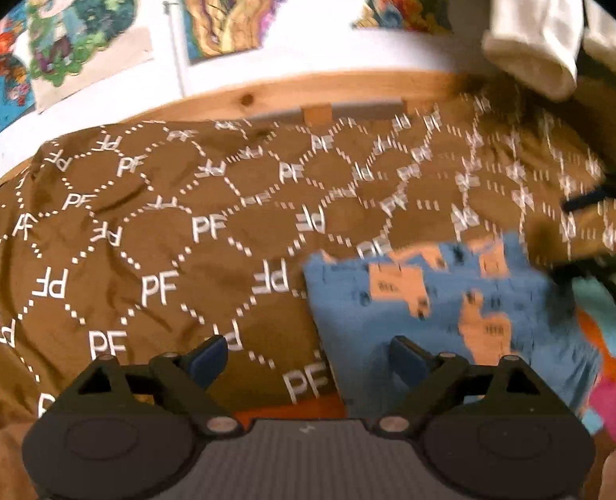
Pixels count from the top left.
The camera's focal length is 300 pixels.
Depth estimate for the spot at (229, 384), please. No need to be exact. Approx. 19 cm.
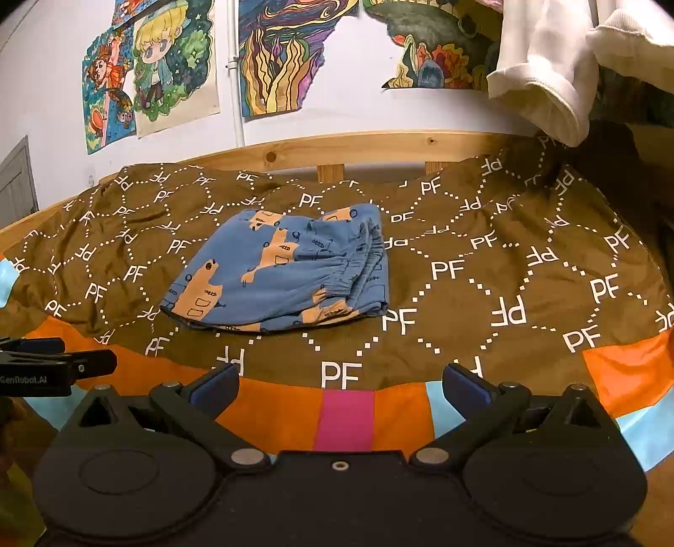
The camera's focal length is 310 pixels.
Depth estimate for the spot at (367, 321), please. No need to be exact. Approx. 27 cm.
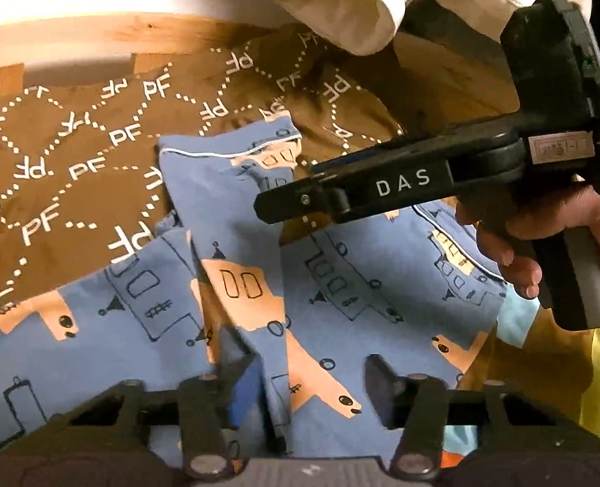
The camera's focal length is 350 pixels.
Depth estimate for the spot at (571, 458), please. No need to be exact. Approx. 4 cm.
